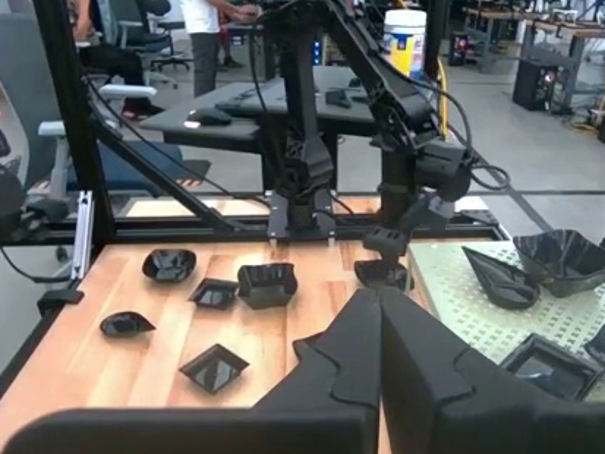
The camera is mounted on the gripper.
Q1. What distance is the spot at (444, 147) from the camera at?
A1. approximately 638 mm

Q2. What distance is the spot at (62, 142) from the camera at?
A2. approximately 1660 mm

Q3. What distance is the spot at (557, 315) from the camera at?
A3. approximately 450 mm

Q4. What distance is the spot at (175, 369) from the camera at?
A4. approximately 602 mm

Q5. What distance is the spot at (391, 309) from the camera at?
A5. approximately 91 mm

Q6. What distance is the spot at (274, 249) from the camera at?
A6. approximately 851 mm

